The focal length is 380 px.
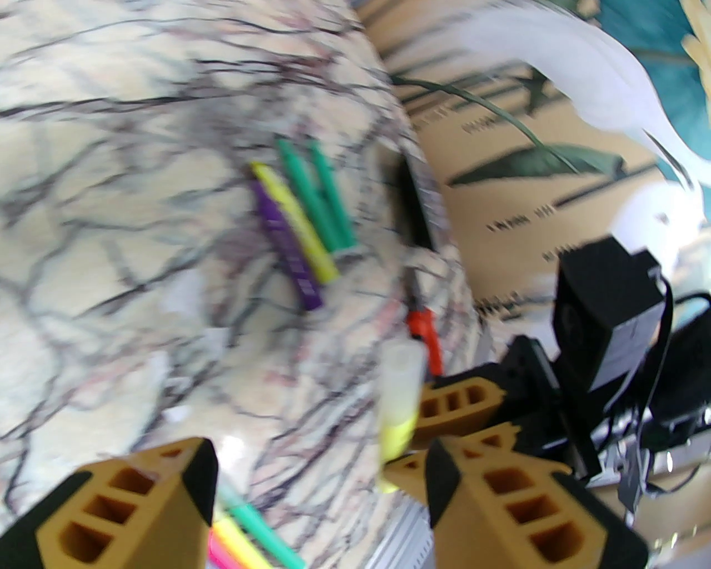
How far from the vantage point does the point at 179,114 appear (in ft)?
0.79

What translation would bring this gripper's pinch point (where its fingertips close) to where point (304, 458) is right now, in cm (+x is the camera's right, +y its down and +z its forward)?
(-0.9, 10.0, 17.4)

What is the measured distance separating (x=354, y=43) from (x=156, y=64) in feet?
1.30

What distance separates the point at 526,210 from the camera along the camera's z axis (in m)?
0.60

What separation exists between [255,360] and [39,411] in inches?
6.07

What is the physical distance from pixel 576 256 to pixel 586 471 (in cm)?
9.9

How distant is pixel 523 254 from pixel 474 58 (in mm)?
380

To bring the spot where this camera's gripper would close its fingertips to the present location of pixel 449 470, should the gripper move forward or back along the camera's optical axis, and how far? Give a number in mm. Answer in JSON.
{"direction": "back", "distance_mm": 19}

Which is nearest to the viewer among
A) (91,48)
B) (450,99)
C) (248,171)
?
(91,48)

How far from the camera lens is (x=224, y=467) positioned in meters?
0.21

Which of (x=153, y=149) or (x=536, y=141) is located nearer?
(x=153, y=149)

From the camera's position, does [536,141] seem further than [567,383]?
Yes

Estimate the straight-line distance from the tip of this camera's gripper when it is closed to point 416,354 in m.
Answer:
0.05

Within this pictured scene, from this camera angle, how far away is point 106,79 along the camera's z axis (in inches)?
7.59

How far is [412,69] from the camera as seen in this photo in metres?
0.60

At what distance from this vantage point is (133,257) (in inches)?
7.77

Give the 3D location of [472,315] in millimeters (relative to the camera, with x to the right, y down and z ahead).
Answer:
(277, 78, 642)

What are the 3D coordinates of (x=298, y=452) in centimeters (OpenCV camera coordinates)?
(-1.8, 13.9, 26.3)

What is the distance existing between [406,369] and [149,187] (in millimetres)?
190

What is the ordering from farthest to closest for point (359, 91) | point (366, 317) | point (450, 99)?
point (450, 99) > point (359, 91) > point (366, 317)

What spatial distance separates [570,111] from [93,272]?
27.45 inches

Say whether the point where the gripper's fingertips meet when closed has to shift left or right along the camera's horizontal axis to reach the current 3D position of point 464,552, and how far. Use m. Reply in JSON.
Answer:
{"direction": "right", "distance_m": 0.036}

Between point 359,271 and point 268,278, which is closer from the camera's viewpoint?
point 268,278

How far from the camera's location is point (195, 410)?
0.21 metres

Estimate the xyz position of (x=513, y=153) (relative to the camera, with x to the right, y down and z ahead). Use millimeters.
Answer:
(343, -215, 572)

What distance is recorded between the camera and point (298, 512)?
0.25m

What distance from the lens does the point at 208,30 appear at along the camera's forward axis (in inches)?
10.79
